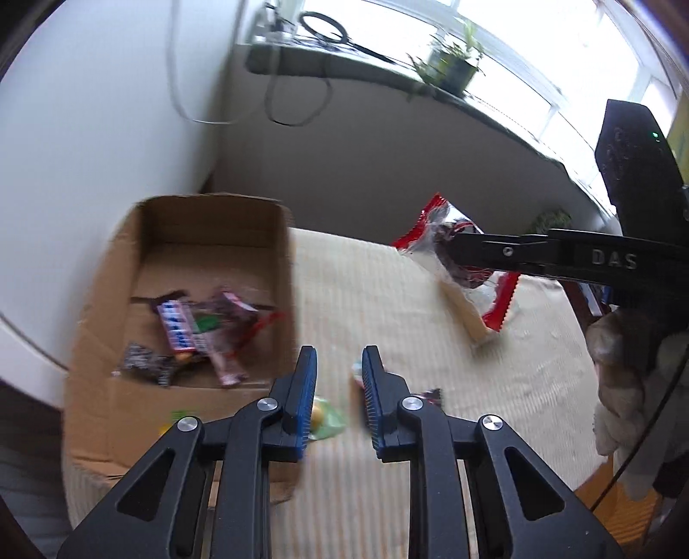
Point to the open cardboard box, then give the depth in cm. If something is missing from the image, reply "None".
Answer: 215,215, 26 centimetres
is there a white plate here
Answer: no
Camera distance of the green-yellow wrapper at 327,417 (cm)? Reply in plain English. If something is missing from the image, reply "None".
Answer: In camera coordinates, the green-yellow wrapper at 327,417 has a depth of 21 centimetres.
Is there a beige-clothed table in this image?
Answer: yes
